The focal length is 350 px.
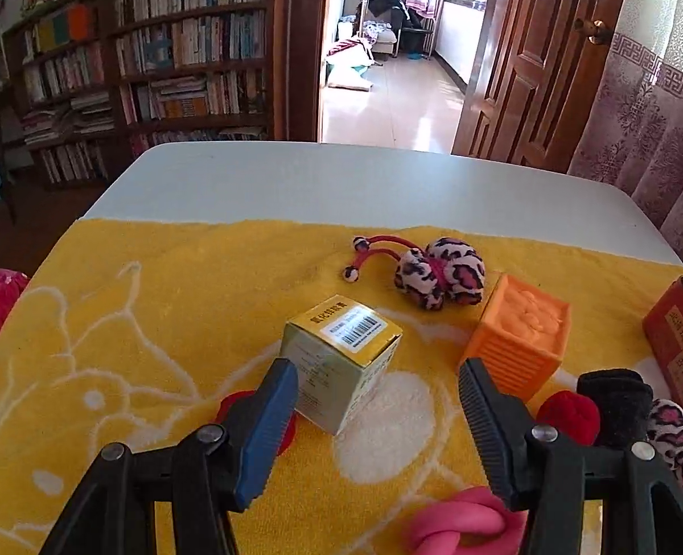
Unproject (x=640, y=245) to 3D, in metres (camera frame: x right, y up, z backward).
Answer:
(0.390, 0.042, -0.334)

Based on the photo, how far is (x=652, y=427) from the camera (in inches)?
5.60

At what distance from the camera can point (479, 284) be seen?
0.237 m

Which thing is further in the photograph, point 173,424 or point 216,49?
point 216,49

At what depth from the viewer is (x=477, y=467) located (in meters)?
0.167

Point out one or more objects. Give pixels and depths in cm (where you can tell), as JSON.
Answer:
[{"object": "yellow towel", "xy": [156, 329], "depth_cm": 22.6}, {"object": "white table", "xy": [350, 186], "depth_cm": 37.2}, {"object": "small yellow-and-cream carton", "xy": [341, 361], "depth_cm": 15.3}, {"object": "leopard plush tie", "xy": [438, 272]}, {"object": "pink knotted roller", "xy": [458, 537], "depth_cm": 12.6}, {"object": "orange cube", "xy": [521, 335], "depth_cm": 17.3}]

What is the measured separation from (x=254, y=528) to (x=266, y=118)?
1.473 metres

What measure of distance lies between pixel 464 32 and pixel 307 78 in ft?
9.203

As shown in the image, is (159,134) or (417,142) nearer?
(159,134)

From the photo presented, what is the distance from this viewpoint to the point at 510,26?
96.7 cm

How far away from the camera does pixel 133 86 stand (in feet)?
4.053

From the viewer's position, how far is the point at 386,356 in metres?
0.174

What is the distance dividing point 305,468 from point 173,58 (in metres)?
1.590

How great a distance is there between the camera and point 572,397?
6.28 inches

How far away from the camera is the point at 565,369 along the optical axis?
0.211 metres

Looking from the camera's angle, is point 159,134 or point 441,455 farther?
point 159,134

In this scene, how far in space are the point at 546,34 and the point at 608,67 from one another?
473mm

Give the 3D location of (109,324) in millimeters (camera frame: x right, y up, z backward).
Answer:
(-180, -36, -225)
